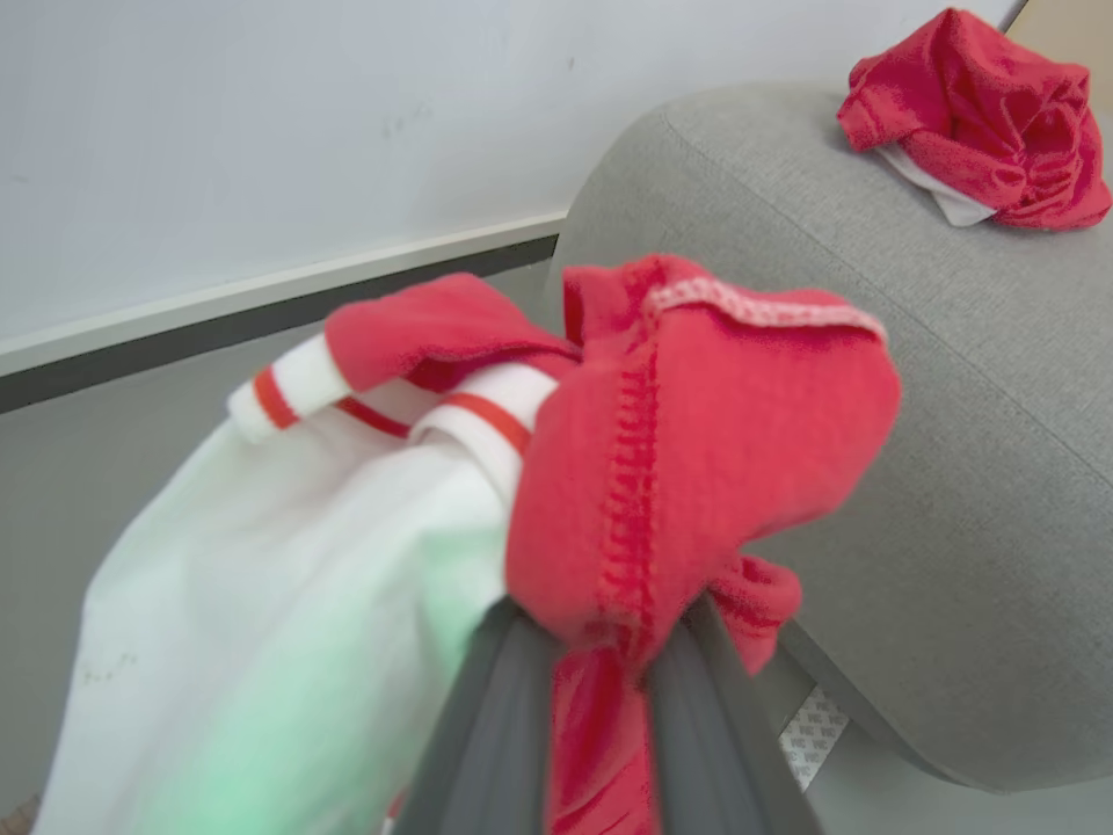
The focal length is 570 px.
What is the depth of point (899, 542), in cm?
34.9
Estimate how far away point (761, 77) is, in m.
0.820
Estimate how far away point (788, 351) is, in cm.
8.2
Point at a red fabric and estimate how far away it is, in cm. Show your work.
Position in the image: (962, 96)
Opposite edges: (957, 188), (1023, 49)
Span in pixels = √((1023 − 957)² + (188 − 49)²) = 154 px
True span ≈ 9.2 cm
Depth = focal length × true span ÷ span in pixels = 570 × 9.2 ÷ 154 = 34.1 cm
